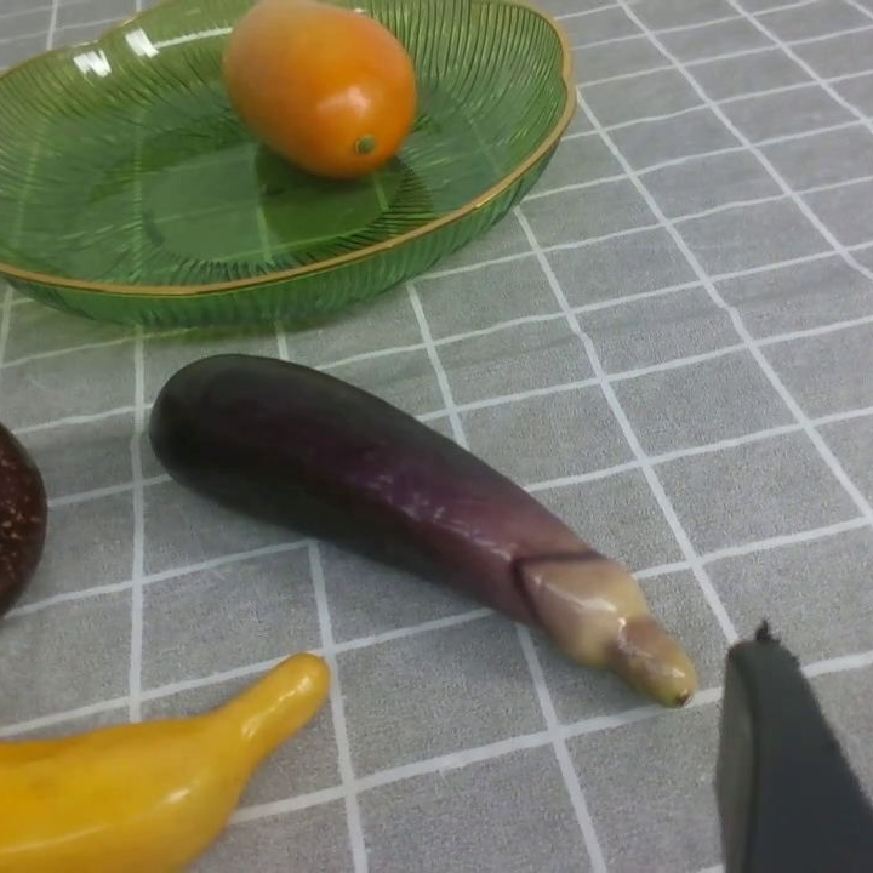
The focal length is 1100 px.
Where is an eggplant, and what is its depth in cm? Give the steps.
Location: (279, 440)
Opposite edges: (412, 574), (467, 452)
Span in pixels = √((467 - 412)² + (574 - 452)²) = 134 px
Actual span ≈ 3.3 cm
Distance from the camera = focal length × actual span / span in pixels = 1100 × 3.3 / 134 = 27.1 cm
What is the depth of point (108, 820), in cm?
21.4
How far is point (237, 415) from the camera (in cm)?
28.9
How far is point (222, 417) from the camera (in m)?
0.29
